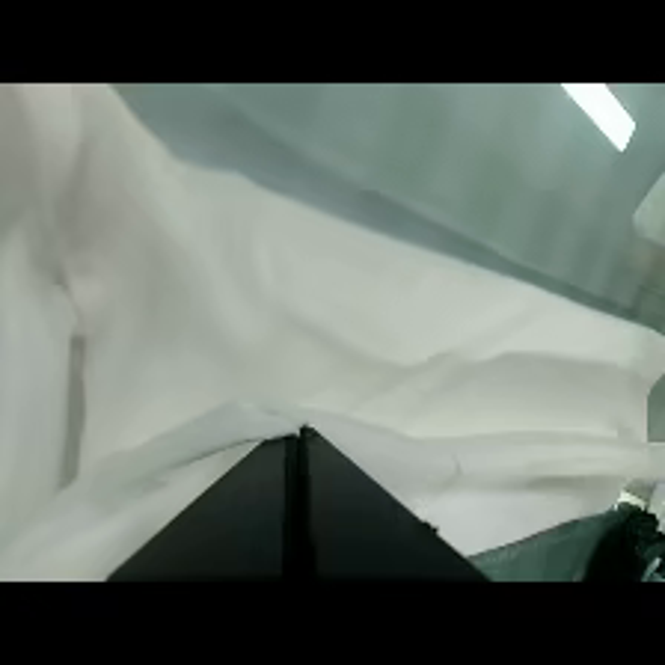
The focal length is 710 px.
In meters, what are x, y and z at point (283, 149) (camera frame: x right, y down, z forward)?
(-0.009, -0.068, 0.249)

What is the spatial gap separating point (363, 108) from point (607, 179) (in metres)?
0.240

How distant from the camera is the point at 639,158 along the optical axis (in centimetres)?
46.8

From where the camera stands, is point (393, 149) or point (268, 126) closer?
point (268, 126)

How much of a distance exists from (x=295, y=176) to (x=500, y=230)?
0.514ft

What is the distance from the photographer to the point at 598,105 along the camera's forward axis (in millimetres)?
402

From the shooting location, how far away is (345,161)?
0.899 ft

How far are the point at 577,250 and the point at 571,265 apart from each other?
1.0 cm

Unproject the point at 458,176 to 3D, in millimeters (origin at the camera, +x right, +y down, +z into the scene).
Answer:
(69, -78, 330)

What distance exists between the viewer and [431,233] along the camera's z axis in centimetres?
33.0

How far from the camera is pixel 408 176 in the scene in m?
0.304

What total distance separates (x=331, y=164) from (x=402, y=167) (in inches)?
1.76

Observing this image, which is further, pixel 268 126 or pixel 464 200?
pixel 464 200

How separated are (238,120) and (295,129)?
0.086ft

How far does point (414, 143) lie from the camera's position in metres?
0.299

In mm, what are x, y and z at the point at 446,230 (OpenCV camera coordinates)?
(65, -54, 338)

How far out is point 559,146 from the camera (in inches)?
15.23

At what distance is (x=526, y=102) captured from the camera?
0.349 m

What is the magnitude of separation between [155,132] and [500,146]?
0.195m

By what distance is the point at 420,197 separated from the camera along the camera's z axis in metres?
0.315
